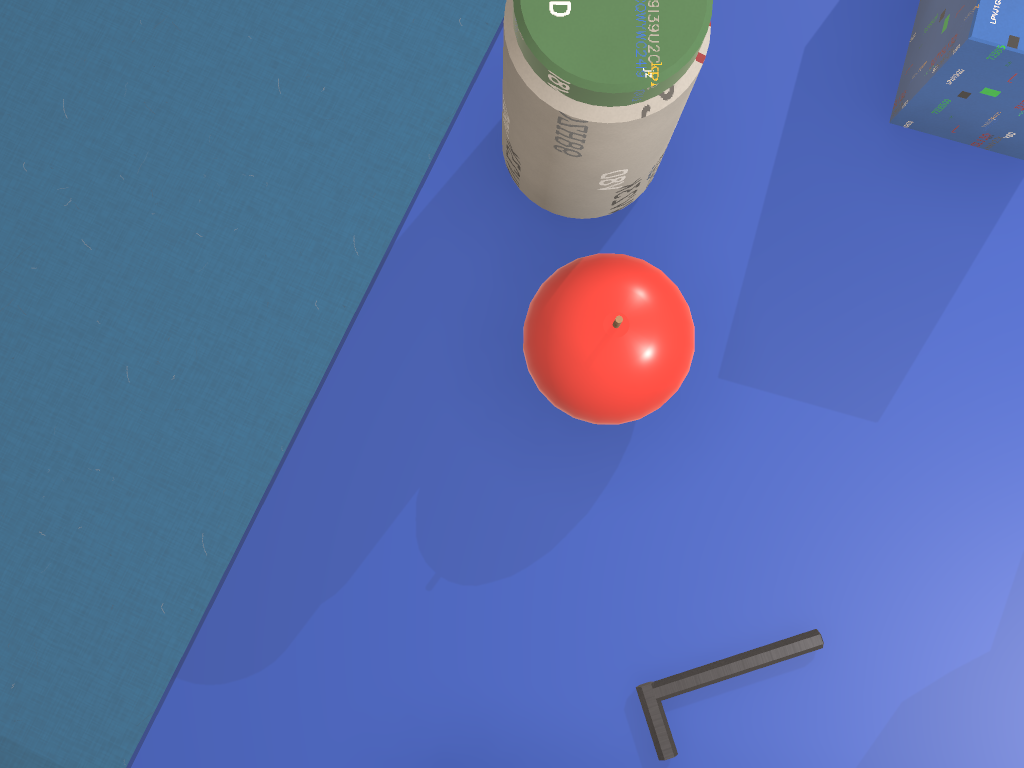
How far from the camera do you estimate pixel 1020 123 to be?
0.456 m

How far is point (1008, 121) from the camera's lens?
1.499 feet

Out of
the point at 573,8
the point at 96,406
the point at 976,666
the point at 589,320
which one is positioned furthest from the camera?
the point at 96,406

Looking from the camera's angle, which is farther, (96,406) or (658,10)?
(96,406)

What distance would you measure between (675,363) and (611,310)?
0.031 metres

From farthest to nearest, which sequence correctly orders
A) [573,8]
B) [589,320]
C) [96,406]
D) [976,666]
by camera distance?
[96,406]
[976,666]
[589,320]
[573,8]

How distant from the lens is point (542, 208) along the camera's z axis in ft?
1.580

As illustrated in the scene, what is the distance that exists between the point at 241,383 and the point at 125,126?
0.313 metres

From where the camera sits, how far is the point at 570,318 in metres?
0.419

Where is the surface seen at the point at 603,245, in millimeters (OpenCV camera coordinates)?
(37, -56, 480)

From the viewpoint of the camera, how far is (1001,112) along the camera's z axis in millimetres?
451

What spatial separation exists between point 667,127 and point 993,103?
138mm

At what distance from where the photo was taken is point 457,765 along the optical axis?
0.453 m

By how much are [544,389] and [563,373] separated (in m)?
0.016

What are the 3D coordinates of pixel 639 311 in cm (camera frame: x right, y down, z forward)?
(4.5, -2.5, 41.8)

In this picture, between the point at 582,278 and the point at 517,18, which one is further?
the point at 582,278

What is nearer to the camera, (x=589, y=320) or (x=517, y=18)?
(x=517, y=18)

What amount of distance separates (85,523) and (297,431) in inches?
34.11

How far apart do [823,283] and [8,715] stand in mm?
1049

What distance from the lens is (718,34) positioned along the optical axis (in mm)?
492

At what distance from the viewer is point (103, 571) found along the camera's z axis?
4.072 ft

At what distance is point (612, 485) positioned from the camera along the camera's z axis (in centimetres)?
46.7

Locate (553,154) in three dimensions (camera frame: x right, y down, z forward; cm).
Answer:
(1.4, -7.8, 40.8)
